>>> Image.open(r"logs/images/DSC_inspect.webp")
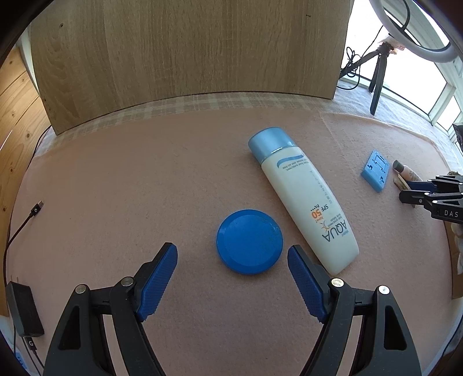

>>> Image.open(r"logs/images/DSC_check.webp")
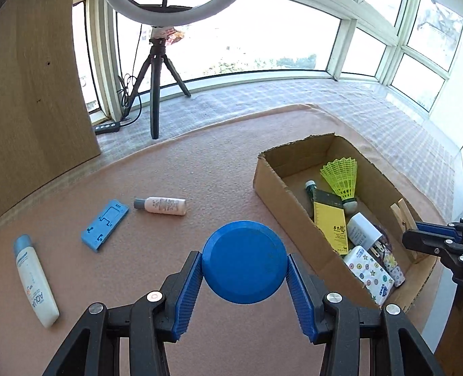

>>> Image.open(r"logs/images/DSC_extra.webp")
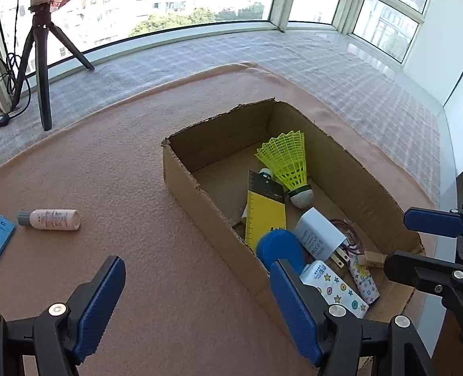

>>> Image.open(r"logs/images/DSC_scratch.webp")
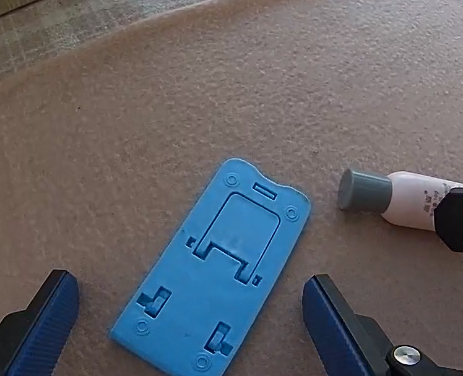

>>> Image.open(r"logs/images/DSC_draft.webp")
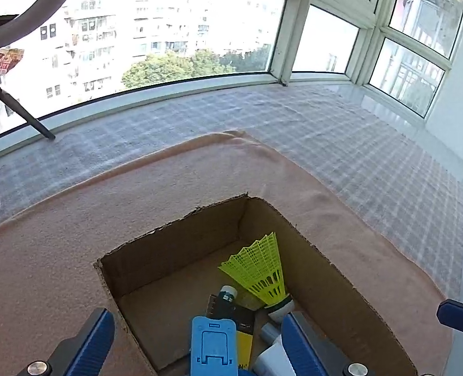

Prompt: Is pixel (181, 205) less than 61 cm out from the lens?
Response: Yes

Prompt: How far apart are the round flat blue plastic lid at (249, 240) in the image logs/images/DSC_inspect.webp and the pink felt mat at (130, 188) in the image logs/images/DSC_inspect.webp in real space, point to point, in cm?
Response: 12.7

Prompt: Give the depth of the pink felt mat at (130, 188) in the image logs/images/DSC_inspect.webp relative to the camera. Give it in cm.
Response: 15.9

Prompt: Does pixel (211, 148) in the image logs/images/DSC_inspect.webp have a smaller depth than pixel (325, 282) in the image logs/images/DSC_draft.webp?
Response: Yes

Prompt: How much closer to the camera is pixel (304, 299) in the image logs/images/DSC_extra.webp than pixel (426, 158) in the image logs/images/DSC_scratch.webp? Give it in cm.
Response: 7.3

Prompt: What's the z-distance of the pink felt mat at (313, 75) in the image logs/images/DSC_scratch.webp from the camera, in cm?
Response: 16.8

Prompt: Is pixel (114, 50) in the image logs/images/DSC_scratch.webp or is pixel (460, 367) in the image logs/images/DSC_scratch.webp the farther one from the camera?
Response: pixel (114, 50) in the image logs/images/DSC_scratch.webp

